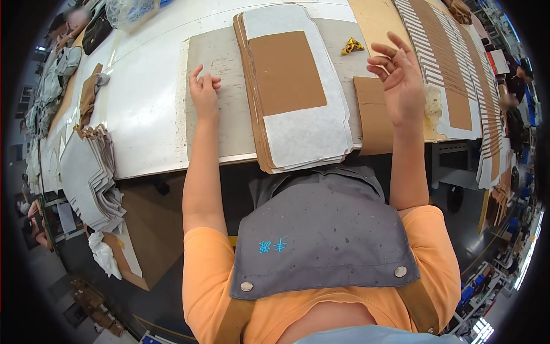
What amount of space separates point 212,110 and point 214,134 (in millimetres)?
50

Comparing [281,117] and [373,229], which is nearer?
[373,229]

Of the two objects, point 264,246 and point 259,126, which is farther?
point 259,126

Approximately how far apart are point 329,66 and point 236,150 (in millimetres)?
286

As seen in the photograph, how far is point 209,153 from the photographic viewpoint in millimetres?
340

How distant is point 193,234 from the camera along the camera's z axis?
9.51 inches

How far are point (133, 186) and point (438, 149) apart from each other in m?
1.96

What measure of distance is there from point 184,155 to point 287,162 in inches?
9.82

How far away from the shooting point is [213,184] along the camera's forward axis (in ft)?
1.10

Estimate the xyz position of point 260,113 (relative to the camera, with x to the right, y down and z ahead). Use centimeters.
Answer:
(-4.0, -11.1, 35.8)

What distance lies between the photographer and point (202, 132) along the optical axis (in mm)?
326

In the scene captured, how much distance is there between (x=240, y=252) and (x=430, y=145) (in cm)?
153.3

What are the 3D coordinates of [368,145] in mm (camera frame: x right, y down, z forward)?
(208, -49, 371)

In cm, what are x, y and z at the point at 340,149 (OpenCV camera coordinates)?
(12.9, -3.7, 36.0)

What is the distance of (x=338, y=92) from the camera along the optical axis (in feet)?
1.14

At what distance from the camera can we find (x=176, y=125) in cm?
38.2

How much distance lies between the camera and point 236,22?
1.095 feet

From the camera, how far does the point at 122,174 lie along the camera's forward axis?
389 mm

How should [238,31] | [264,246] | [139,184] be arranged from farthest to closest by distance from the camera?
[139,184] → [238,31] → [264,246]

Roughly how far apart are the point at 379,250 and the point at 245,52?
45.1cm

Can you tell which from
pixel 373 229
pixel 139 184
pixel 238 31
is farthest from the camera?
pixel 139 184

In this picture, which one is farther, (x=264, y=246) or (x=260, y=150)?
(x=260, y=150)

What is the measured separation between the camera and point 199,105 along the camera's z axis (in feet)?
1.05
